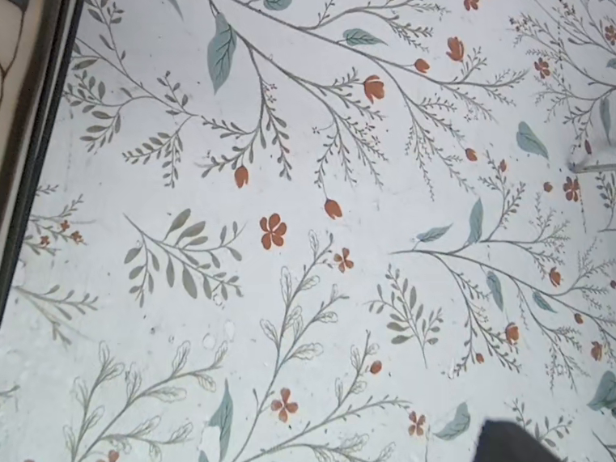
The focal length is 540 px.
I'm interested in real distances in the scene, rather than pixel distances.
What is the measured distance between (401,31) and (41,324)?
256 millimetres

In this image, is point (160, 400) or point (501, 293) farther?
point (501, 293)

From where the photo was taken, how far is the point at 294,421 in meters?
0.29

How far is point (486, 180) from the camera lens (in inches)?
14.50

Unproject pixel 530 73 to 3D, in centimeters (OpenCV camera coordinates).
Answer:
(15.2, -10.6, 39.7)

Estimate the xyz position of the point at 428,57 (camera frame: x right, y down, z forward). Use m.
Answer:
(0.074, -0.104, 0.348)

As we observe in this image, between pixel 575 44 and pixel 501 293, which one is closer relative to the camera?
pixel 501 293

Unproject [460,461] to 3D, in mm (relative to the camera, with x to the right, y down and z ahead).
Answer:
(81, 117, 344)

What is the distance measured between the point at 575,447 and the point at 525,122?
0.20 metres

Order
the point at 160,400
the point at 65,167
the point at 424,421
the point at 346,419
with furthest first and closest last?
the point at 424,421 → the point at 346,419 → the point at 160,400 → the point at 65,167

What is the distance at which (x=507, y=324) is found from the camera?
0.37 meters

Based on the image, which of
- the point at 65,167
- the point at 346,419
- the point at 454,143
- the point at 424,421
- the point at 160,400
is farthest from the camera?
the point at 454,143

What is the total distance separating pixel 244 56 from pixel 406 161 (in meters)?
0.12

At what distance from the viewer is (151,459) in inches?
9.86

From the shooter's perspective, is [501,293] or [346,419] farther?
[501,293]

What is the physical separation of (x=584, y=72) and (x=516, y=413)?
0.23 m

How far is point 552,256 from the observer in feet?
1.30

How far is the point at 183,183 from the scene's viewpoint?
261 mm

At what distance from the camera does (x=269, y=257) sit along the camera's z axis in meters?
0.28

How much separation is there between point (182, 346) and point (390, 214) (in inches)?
5.46

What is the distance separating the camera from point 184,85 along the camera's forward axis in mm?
262

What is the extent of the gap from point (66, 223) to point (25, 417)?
0.248ft

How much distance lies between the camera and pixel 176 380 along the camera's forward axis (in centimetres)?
25.7
